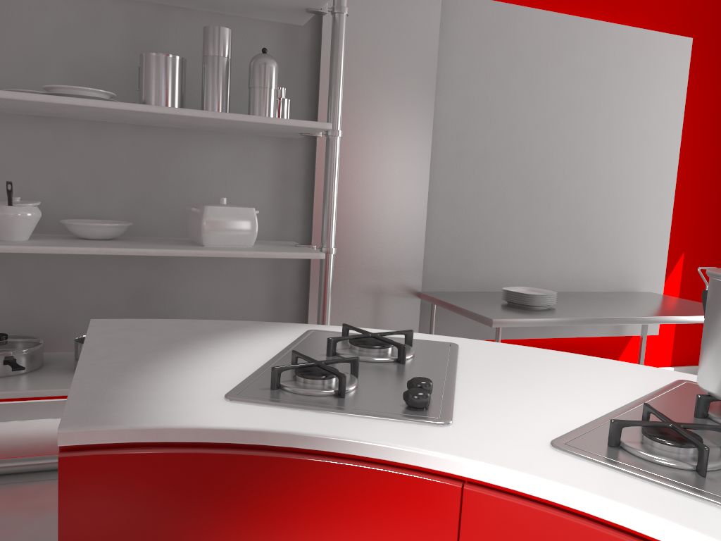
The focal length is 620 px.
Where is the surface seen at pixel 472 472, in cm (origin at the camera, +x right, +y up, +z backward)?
(12, -22, -68)

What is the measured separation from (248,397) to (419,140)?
248 cm

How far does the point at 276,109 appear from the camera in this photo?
2.46 meters

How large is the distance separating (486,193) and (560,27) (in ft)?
3.25

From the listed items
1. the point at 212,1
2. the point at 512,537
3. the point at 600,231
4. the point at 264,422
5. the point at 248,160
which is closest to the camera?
the point at 512,537

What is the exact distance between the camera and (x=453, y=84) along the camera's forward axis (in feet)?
10.6

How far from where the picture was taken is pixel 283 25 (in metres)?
2.89

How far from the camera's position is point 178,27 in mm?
2737

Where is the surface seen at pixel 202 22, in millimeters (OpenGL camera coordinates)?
(-701, 1100, -2767)

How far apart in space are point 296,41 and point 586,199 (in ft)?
6.11

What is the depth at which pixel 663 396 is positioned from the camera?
0.93 metres

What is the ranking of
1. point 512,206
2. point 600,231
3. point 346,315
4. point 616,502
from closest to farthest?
point 616,502, point 346,315, point 512,206, point 600,231

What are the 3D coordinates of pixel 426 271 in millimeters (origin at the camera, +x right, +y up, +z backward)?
(349, -6, -3306)

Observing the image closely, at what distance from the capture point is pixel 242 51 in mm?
2841

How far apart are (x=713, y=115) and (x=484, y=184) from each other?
2.02 m

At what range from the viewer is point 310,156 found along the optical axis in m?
3.01

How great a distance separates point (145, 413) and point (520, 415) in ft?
1.57

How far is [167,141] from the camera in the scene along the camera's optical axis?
110 inches

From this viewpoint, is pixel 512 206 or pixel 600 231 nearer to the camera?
pixel 512 206

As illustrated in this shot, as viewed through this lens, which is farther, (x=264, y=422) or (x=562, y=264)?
(x=562, y=264)

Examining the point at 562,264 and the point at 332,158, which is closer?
the point at 332,158

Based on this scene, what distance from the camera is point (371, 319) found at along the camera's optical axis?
10.4 feet

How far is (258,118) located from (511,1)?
6.68 feet
